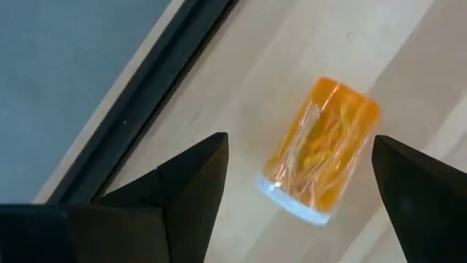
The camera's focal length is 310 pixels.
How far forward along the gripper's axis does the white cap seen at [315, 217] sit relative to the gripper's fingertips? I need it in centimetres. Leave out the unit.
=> 2.4
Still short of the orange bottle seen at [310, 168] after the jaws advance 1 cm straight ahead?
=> yes
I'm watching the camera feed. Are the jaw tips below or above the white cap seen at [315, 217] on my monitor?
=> above
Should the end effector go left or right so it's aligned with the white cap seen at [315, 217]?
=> right
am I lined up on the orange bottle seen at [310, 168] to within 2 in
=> yes
